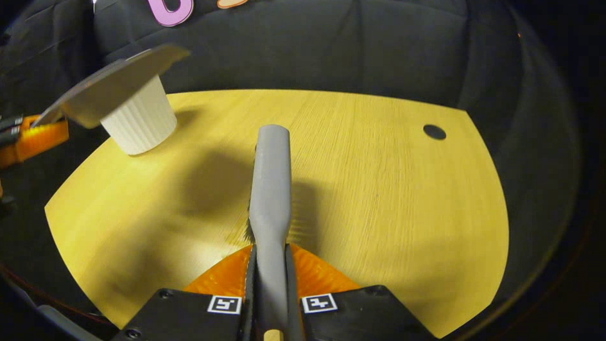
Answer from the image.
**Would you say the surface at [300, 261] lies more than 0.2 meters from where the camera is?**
No

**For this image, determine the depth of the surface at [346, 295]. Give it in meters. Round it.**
0.07 meters

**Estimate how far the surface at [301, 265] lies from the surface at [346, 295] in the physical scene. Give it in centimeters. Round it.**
4 centimeters

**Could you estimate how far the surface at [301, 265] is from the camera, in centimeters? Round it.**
11 centimeters

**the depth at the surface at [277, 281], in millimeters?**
97 millimeters

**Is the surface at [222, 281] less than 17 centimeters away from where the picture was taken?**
Yes

